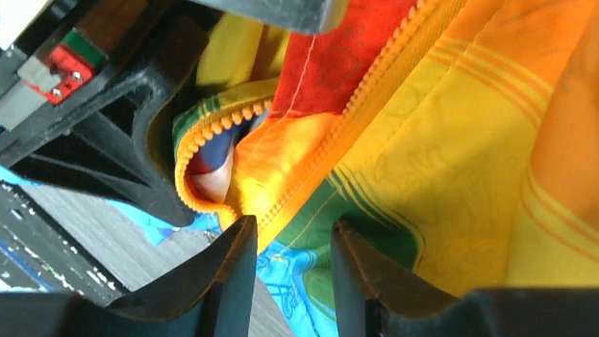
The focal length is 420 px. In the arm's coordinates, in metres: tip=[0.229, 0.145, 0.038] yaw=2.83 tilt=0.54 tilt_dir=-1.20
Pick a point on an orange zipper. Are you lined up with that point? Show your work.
Orange zipper: at (428, 19)
Going straight down, the gripper lands at: (295, 219)
Error right in the image ≈ 0.039 m
Error up in the image ≈ 0.072 m
Image right, in the arm's axes = (cos(yaw), sin(yaw)) = (cos(2.83), sin(2.83)) = (-0.952, 0.307)
Image up, in the arm's axes = (-sin(yaw), cos(yaw)) = (-0.307, -0.952)
Move = error right * image right + error up * image up = 0.039 * (-0.952, 0.307) + 0.072 * (-0.307, -0.952) = (-0.059, -0.057) m
Target = tip + move = (0.229, 0.145) + (-0.059, -0.057) = (0.170, 0.088) m
Distance to move = sqrt((-0.059)^2 + (-0.057)^2) = 0.082 m
Lined up (within 0.02 m)? 0.082 >= 0.02, so no
